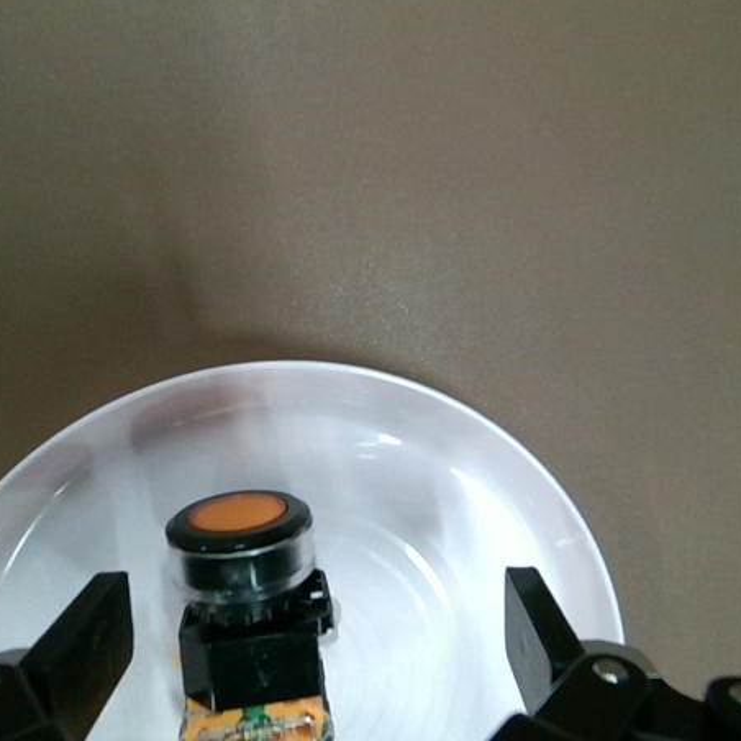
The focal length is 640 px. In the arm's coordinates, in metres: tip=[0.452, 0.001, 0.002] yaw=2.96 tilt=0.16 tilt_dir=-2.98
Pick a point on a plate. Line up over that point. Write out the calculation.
Plate: at (486, 477)
Going straight down, the gripper lands at: (317, 581)
Gap right in the picture ~ 0.045 m
Gap up in the picture ~ 0.025 m
Picture right, in the arm's axes = (cos(yaw), sin(yaw)) = (cos(2.96), sin(2.96)) = (-0.984, 0.181)
Picture up, in the arm's axes = (-sin(yaw), cos(yaw)) = (-0.181, -0.984)
Move = gap right * picture right + gap up * picture up = 0.045 * (-0.984, 0.181) + 0.025 * (-0.181, -0.984) = (-0.049, -0.016) m
New position = tip + move = (0.452, 0.001) + (-0.049, -0.016) = (0.403, -0.015) m
Length of the move = sqrt((-0.049)**2 + (-0.016)**2) = 0.052 m
Lined up to begin with (within 0.02 m)? 0.052 >= 0.02, so no
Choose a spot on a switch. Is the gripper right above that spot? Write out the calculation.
Switch: at (241, 602)
Going straight down, the gripper lands at: (317, 581)
Gap right in the picture ~ -0.019 m
Gap up in the picture ~ 0.006 m (measured parallel to the ground, though from here the point appears below the landing spot)
Picture right, in the arm's axes = (cos(yaw), sin(yaw)) = (cos(2.96), sin(2.96)) = (-0.984, 0.181)
Picture up, in the arm's axes = (-sin(yaw), cos(yaw)) = (-0.181, -0.984)
Move = gap right * picture right + gap up * picture up = -0.019 * (-0.984, 0.181) + 0.006 * (-0.181, -0.984) = (0.018, -0.009) m
New position = tip + move = (0.452, 0.001) + (0.018, -0.009) = (0.470, -0.008) m
Length of the move = sqrt(0.018**2 + (-0.009)**2) = 0.02012 m
Lined up (within 0.02 m)? 0.02012 >= 0.02, so no
